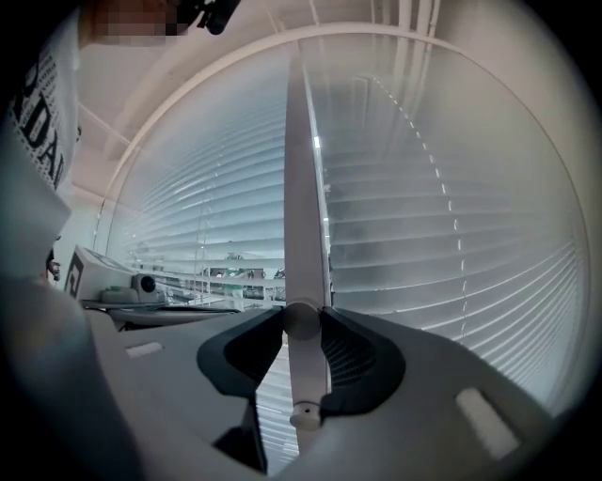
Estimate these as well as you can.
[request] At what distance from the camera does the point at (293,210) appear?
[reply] The point at (293,210) sits about 12.1 cm away.
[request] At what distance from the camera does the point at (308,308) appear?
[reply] The point at (308,308) sits about 10.1 cm away.
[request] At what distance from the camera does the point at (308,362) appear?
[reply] The point at (308,362) sits about 9.6 cm away.
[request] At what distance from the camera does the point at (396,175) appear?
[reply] The point at (396,175) sits about 14.2 cm away.
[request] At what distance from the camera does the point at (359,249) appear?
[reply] The point at (359,249) sits about 13.8 cm away.
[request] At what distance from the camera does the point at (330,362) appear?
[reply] The point at (330,362) sits about 8.1 cm away.
